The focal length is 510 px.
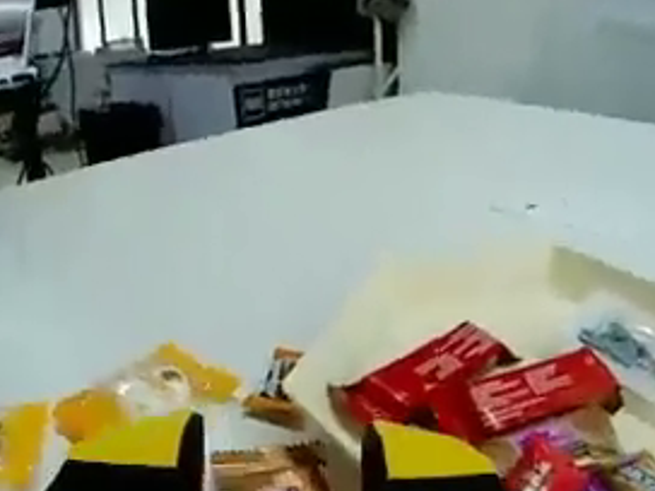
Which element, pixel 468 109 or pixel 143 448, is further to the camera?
pixel 468 109

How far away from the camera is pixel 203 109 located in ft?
7.474

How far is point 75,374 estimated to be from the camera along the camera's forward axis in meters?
0.237

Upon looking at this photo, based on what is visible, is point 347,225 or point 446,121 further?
point 446,121

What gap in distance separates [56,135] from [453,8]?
3.587 metres

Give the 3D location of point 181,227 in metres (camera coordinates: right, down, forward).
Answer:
(-0.123, -0.014, 0.419)

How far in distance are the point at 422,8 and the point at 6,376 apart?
2.722 meters

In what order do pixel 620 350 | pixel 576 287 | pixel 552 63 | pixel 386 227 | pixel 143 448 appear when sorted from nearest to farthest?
pixel 143 448, pixel 620 350, pixel 576 287, pixel 386 227, pixel 552 63

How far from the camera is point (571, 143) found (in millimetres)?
677

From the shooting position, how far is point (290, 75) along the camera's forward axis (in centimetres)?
233.2

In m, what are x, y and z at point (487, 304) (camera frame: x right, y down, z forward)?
(0.094, 0.036, 0.286)

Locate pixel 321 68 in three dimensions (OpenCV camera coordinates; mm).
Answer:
(-20, -881, 2435)

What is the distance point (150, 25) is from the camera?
2.522m

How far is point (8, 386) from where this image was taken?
22.1 cm

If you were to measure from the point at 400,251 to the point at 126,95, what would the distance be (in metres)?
2.671

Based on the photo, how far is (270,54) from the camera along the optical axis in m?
2.512

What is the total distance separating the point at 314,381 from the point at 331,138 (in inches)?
21.87

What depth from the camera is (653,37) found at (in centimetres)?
193.4

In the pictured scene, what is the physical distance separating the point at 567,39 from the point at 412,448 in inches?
104.17

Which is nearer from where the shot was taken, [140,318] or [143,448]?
[143,448]

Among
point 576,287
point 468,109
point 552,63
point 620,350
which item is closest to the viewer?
point 620,350

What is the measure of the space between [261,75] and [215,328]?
2118 mm

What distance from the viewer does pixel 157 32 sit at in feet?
8.405
